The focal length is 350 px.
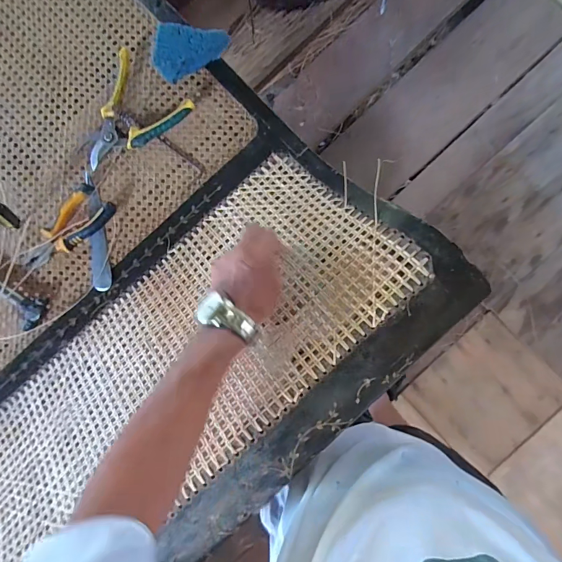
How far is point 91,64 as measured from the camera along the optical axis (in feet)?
1.832

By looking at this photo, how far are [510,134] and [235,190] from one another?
3.747 feet

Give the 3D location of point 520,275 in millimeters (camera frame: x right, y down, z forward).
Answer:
(818, -18, 1204)

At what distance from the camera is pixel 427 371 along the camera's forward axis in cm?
120.1

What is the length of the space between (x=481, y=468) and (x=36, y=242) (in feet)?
4.551

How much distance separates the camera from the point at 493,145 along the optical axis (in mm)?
1239

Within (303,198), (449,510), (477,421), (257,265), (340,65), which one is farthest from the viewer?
(340,65)

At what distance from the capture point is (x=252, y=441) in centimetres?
40.7

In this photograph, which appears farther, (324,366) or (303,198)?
(303,198)

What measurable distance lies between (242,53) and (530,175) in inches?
43.55

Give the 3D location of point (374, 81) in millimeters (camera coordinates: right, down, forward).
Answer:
(343, -731, 1292)

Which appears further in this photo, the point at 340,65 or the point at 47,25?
the point at 340,65

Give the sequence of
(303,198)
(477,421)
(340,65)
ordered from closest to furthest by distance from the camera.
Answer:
1. (303,198)
2. (477,421)
3. (340,65)

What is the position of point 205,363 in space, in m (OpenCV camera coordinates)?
(-0.077, 0.083, 0.356)

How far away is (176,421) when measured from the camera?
1.087 feet

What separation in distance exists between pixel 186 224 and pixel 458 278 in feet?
1.285

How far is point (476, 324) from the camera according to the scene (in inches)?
47.50

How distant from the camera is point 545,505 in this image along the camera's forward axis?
3.687 ft

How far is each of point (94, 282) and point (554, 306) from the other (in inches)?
53.55

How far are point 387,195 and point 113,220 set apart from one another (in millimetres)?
980

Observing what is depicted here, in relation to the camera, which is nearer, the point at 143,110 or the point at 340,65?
the point at 143,110

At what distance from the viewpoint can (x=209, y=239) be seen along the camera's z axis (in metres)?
0.538

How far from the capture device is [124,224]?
54.9 cm
